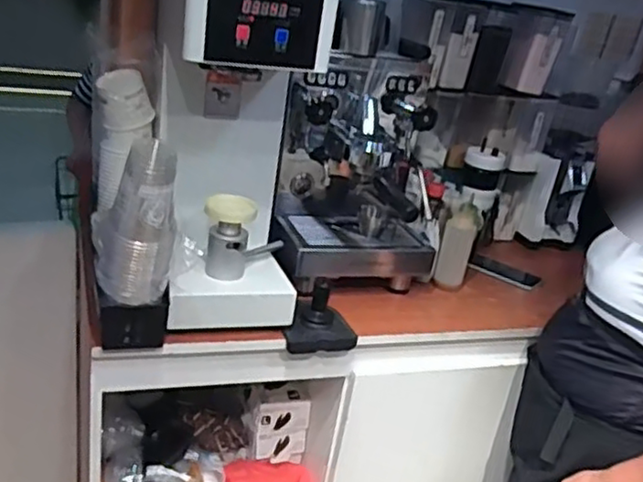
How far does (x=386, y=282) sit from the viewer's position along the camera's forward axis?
134.4 cm

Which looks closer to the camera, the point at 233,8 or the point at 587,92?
the point at 233,8

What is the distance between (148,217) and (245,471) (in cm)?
68.8

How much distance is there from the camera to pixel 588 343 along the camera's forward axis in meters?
1.115

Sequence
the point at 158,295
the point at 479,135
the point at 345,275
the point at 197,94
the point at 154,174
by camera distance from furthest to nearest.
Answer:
1. the point at 479,135
2. the point at 345,275
3. the point at 197,94
4. the point at 158,295
5. the point at 154,174

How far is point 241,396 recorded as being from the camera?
1418 mm

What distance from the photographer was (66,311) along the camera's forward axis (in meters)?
1.630

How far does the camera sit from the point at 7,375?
1.661m

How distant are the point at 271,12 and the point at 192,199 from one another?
37.9 centimetres

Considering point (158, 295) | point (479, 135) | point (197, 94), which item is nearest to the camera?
point (158, 295)

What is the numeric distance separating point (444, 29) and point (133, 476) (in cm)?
110.2

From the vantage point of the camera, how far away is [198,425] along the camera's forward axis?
132.2cm

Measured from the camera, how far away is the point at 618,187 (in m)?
1.185

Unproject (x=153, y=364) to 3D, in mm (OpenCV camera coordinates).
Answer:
(-271, 199, 1042)

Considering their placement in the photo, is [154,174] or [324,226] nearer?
[154,174]

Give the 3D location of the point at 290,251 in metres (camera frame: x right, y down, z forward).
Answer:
(-0.058, 0.019, 1.215)

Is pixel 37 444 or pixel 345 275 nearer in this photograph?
pixel 345 275

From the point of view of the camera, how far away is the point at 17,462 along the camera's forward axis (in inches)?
67.20

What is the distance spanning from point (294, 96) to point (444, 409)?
26.33 inches

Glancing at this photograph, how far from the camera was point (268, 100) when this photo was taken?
1132 millimetres

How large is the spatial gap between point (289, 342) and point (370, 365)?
174 millimetres

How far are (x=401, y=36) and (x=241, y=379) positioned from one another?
2.427 feet

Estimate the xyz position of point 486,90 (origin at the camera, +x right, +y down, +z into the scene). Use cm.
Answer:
(37.0, -34.0, 155.5)
